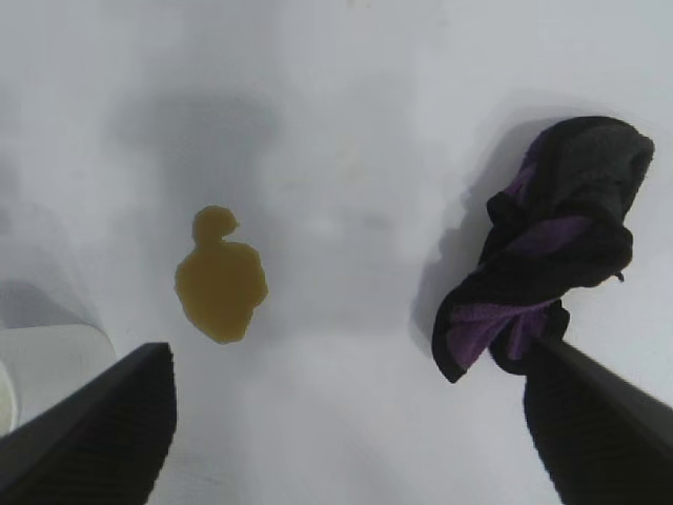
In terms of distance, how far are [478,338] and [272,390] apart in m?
0.127

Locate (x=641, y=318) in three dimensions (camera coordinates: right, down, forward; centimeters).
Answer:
(15.0, 3.8, 27.1)

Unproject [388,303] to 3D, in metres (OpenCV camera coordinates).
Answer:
(0.027, 0.035, 0.301)

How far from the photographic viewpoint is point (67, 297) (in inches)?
13.71

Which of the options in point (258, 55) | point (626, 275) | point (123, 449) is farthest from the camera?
point (258, 55)

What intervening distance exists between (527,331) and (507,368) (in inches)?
0.95

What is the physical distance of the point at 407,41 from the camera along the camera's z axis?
0.314 meters

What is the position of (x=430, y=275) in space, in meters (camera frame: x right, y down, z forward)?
(0.050, 0.019, 0.298)

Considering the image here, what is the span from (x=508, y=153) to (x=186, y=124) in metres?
0.196

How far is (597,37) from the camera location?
0.942 feet

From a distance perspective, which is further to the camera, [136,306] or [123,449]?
[136,306]

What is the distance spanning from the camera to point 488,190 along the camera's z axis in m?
0.295

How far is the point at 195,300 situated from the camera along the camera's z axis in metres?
0.329

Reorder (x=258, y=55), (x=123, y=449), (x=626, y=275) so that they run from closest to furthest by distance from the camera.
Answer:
(x=123, y=449) → (x=626, y=275) → (x=258, y=55)

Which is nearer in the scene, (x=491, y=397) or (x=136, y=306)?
(x=491, y=397)

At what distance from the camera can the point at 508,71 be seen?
0.299m

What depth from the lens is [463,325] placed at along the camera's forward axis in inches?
9.90

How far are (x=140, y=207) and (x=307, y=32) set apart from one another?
151 mm

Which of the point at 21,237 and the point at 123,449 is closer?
the point at 123,449

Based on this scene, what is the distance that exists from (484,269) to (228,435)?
17.7 cm

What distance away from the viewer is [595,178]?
24.3cm

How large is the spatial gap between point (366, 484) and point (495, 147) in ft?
0.644

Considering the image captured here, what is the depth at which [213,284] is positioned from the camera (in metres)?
0.327
